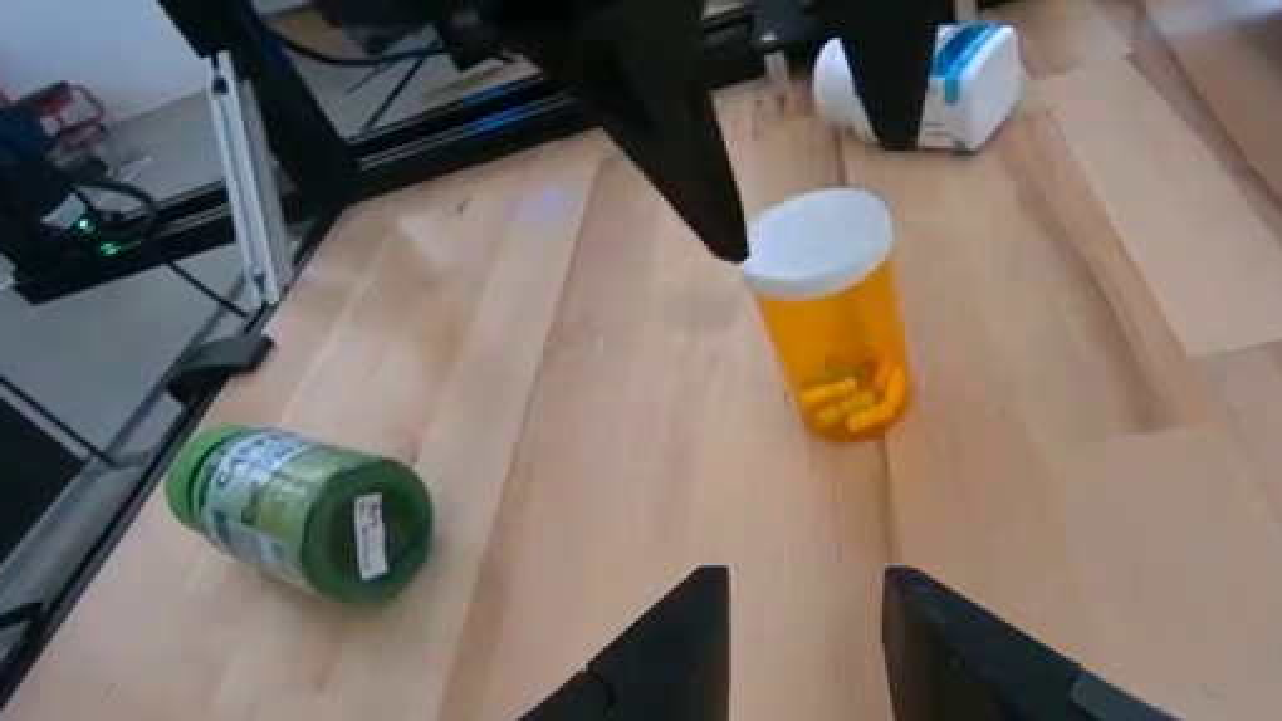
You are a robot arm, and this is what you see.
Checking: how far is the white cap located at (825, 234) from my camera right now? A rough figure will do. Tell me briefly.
The white cap located at (825, 234) has a depth from the camera of 9 inches.
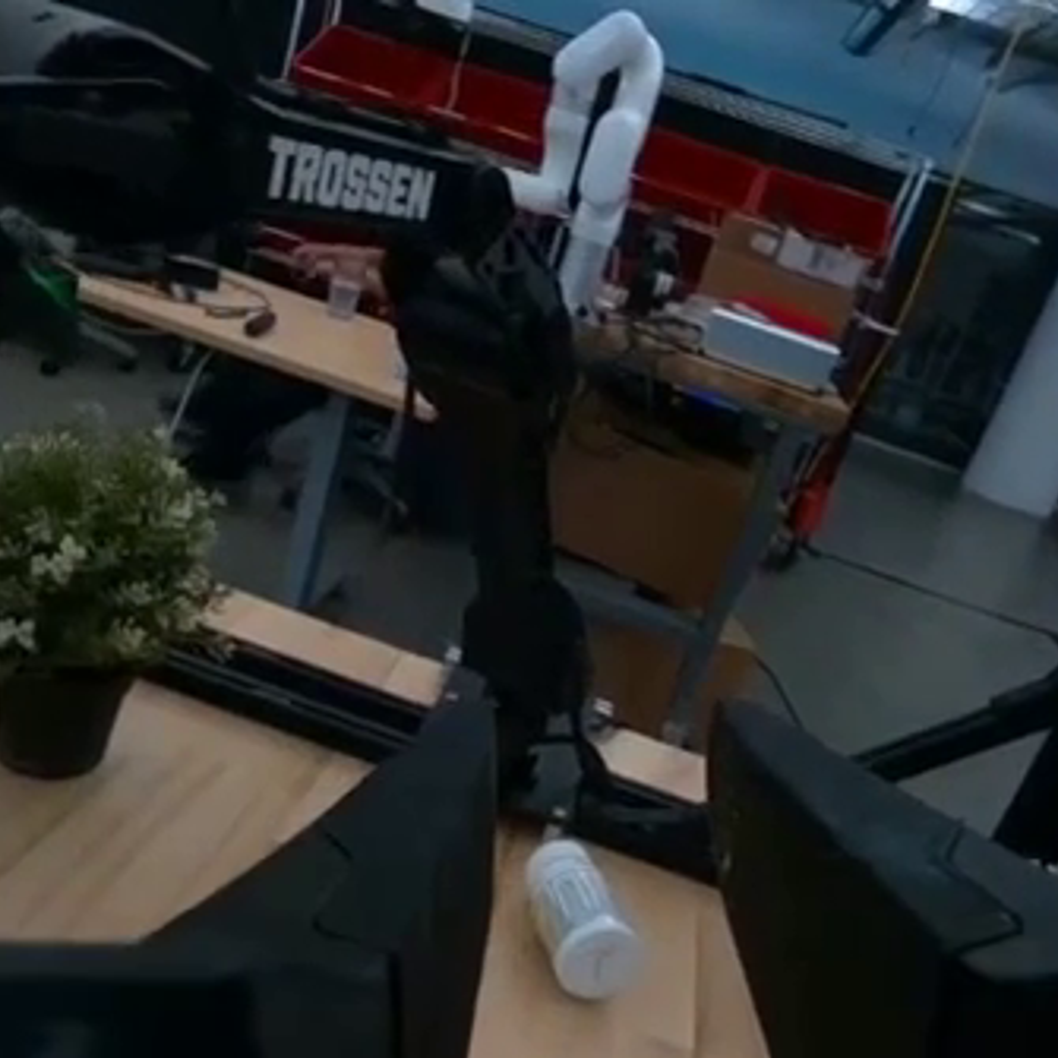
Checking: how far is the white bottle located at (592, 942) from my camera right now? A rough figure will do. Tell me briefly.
The white bottle located at (592, 942) has a depth from the camera of 23 inches.
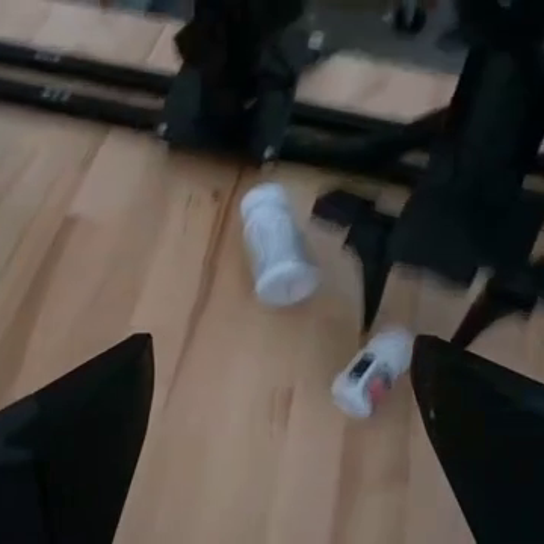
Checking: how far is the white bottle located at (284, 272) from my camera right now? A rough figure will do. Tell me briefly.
The white bottle located at (284, 272) has a depth from the camera of 15 inches.
